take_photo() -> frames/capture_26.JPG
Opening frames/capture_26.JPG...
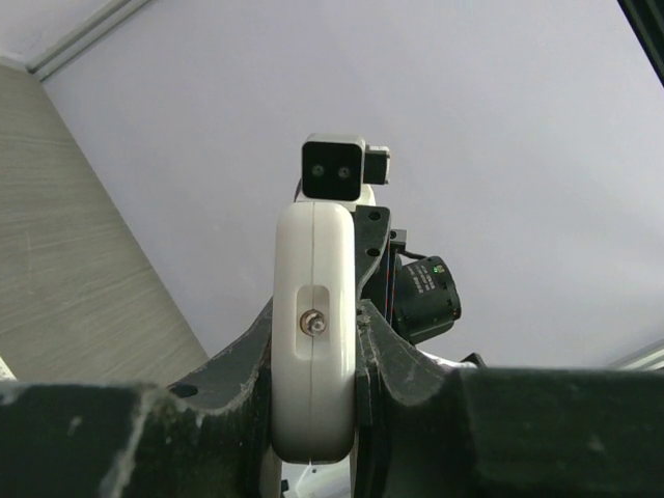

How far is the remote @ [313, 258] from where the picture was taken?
It's roughly 9.3 cm from the lens.
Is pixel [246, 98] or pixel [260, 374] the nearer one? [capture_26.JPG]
The closer one is pixel [260, 374].
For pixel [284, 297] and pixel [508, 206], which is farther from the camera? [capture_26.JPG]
That's pixel [508, 206].
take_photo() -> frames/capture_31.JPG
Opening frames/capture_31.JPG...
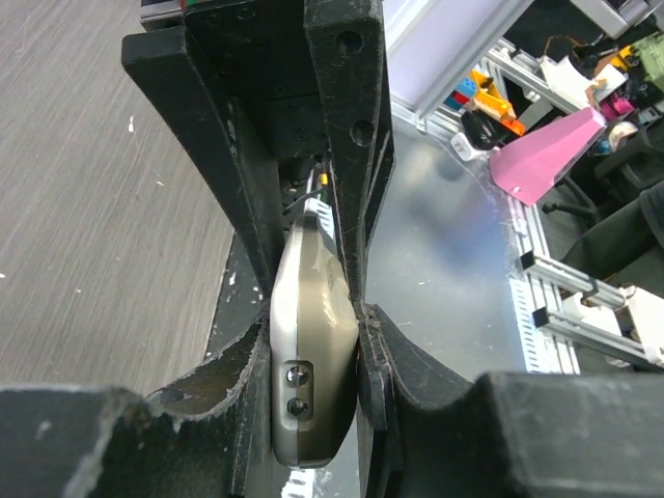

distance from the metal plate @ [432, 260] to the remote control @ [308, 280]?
approx 59.9 cm
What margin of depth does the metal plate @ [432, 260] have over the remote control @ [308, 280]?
Around 57.8 cm deeper.
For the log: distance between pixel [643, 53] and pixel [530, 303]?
Best guess: 499.7 cm.
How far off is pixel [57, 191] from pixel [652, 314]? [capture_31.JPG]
That's roughly 98.9 cm.
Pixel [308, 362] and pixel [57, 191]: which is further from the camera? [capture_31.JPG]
I think pixel [57, 191].
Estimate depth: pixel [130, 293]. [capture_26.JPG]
That's 73.1 cm.
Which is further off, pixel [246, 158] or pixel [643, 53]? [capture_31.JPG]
I'd go with pixel [643, 53].
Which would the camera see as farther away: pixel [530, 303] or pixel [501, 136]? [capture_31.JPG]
I think pixel [501, 136].
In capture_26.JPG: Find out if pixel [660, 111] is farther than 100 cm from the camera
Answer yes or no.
No
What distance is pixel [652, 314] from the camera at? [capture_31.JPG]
84.3 cm.
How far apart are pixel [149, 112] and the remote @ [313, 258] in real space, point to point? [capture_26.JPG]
Approximately 85.3 cm.
